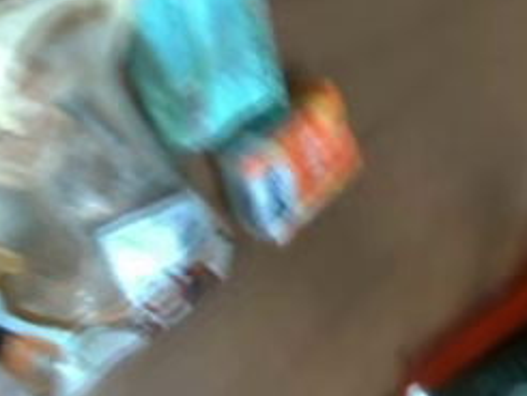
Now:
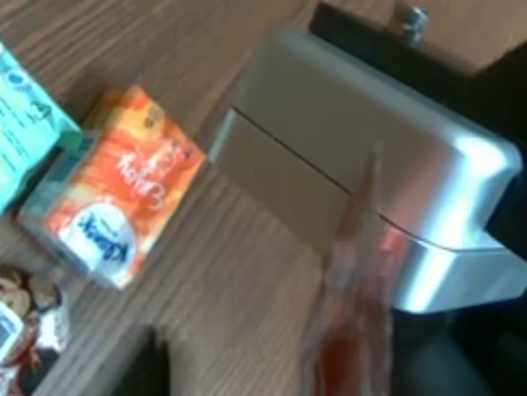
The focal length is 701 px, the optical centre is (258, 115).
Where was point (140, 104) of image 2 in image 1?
[332, 96]
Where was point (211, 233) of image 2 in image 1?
[336, 229]
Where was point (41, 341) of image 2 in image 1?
[211, 264]
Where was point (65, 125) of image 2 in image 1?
[278, 94]
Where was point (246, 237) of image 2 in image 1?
[359, 244]
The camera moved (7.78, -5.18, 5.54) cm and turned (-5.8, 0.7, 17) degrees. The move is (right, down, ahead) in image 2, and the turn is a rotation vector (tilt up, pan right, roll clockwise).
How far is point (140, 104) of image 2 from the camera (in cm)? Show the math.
Match in image 1: (332, 96)
Lens distortion: small
Without the rotation = (332, 96) rotated by (5.8, -0.7, -17) degrees = (305, 6)
Parallax in x = 305 - 140 = 165 px
Pixels from centre = 305 - 258 = 47 px
Depth = (focal length · move right - pixels from centre · move ahead) / parallax = (701 · 7.78 - 47 · 5.54) / 165 = (5453.78 - 260.38) / 165 = 5193.4 / 165 = 31.5 cm
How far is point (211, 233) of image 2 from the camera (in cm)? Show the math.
Match in image 1: (336, 229)
Lens distortion: small
Without the rotation = (336, 229) rotated by (5.8, -0.7, -17) degrees = (346, 132)
Parallax in x = 346 - 211 = 135 px
Pixels from centre = 346 - 258 = 88 px
Depth = (focal length · move right - pixels from centre · move ahead) / parallax = (701 · 7.78 - 88 · 5.54) / 135 = (5453.78 - 487.52) / 135 = 4966.26 / 135 = 36.8 cm
